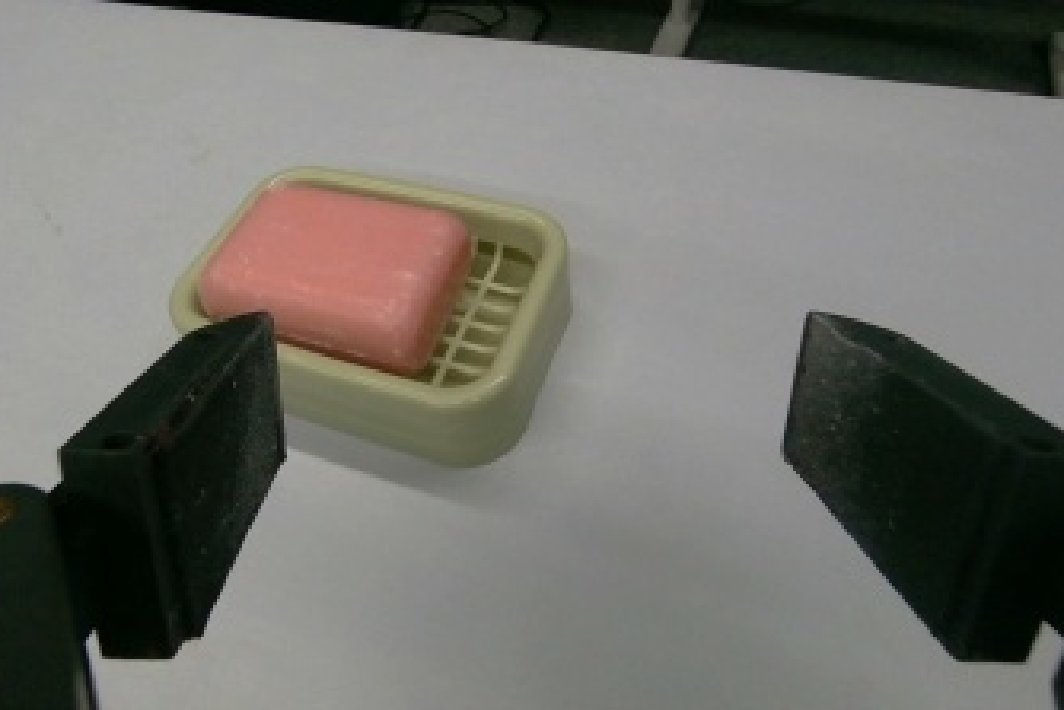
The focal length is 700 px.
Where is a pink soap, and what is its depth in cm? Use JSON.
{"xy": [339, 259], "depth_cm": 21.4}
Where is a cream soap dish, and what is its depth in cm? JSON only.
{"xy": [447, 412], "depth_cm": 19.5}
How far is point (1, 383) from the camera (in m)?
0.256
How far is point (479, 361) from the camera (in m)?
0.225
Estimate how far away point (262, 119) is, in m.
0.343
